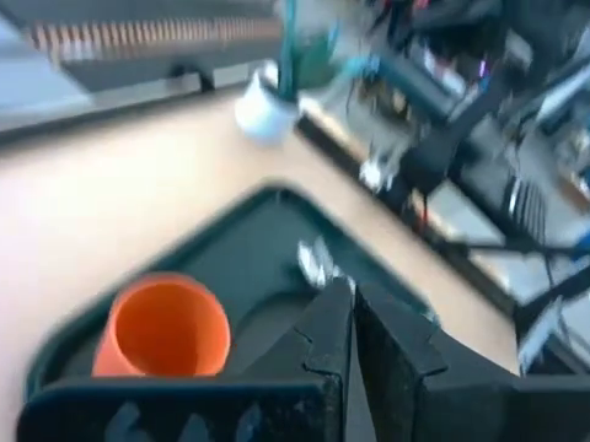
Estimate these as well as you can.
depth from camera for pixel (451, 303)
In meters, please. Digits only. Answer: 0.731
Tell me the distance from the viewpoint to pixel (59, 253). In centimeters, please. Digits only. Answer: 38.4
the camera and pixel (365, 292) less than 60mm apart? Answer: No
